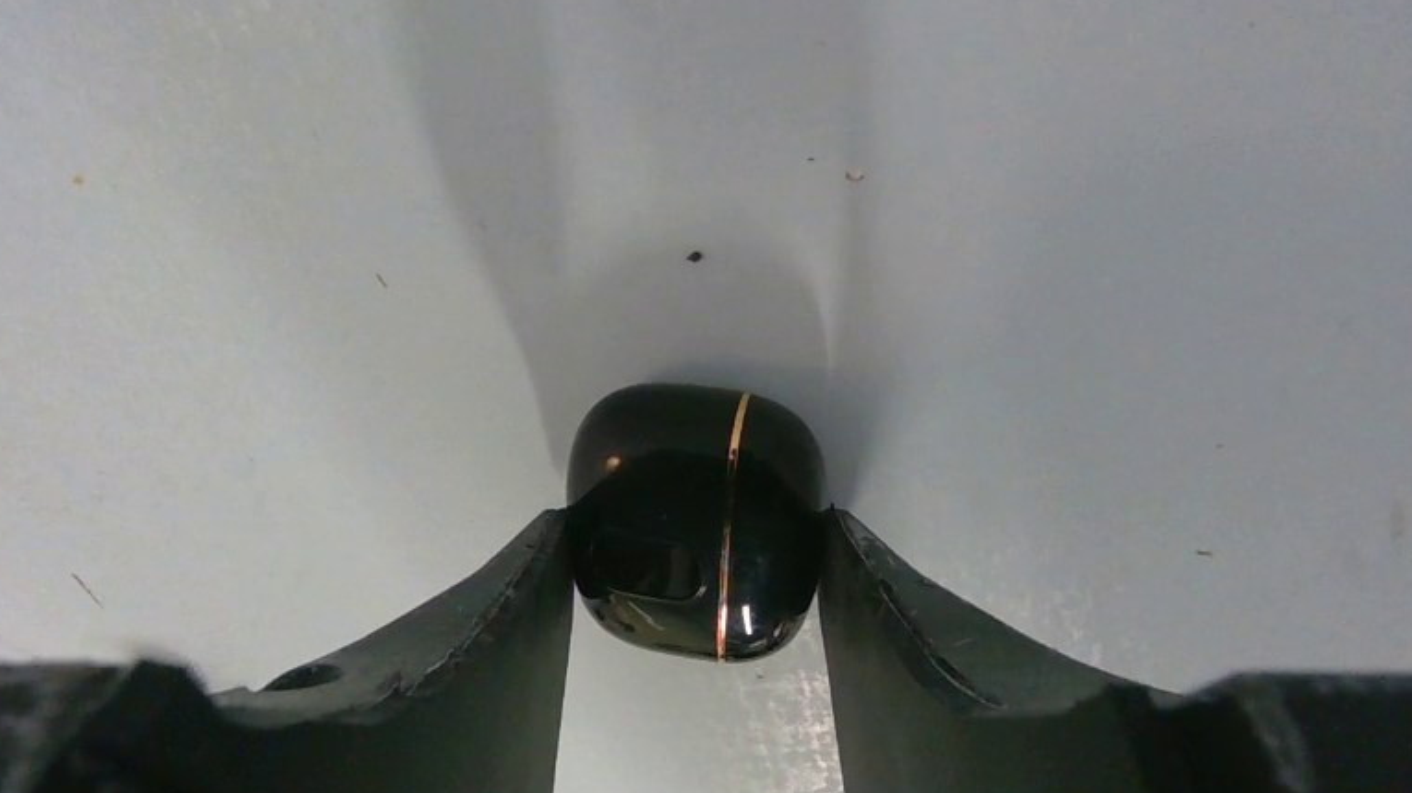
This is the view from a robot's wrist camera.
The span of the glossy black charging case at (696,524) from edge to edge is 43 mm.
